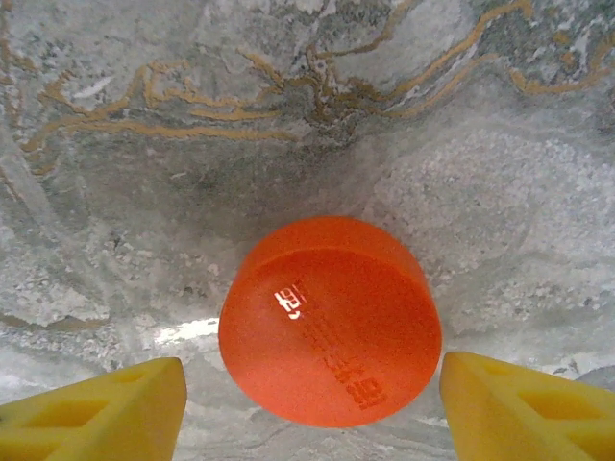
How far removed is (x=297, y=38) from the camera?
0.255 feet

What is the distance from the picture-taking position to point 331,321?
0.08 meters

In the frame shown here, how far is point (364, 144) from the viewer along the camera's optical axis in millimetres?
85

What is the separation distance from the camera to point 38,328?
112mm

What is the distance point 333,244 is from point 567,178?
0.06 metres

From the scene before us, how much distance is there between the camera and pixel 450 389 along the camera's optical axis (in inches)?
3.52

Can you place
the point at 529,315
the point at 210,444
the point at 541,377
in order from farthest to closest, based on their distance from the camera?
the point at 210,444 > the point at 529,315 > the point at 541,377

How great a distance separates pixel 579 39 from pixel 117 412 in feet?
0.37

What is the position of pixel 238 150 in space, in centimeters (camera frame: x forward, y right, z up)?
(8.7, -1.6, 1.9)

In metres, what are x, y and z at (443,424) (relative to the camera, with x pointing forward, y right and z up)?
(0.115, 0.042, -0.060)

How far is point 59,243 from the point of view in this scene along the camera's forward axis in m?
0.10

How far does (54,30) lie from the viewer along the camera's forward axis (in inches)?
3.15

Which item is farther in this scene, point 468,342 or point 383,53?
point 468,342

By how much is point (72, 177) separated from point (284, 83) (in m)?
0.06

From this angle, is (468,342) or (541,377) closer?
(541,377)

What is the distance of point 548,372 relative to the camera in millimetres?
105

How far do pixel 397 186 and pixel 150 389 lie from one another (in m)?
0.07

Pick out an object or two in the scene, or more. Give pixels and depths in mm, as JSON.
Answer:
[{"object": "orange cap", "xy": [330, 316], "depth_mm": 81}]
